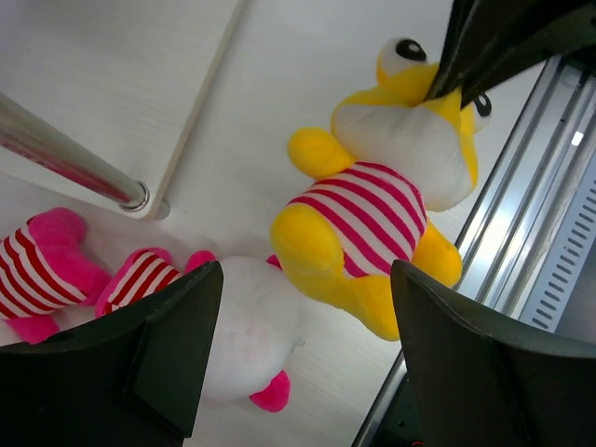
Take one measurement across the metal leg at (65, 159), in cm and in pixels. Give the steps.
Real size ~ 2.3 cm
Edges: (57, 173), (76, 143)
Apparent size = sqrt((76 - 57)**2 + (173 - 143)**2) = 36 px
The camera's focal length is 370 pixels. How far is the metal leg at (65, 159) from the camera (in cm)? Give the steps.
Distance = focal length * real size / apparent size = 370 * 2.3 / 36 = 23.6 cm
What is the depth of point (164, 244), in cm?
39.3
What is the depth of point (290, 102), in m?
0.42
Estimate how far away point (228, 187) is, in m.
0.40
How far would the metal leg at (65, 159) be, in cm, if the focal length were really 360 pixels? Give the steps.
Distance = focal length * real size / apparent size = 360 * 2.3 / 36 = 23.0 cm
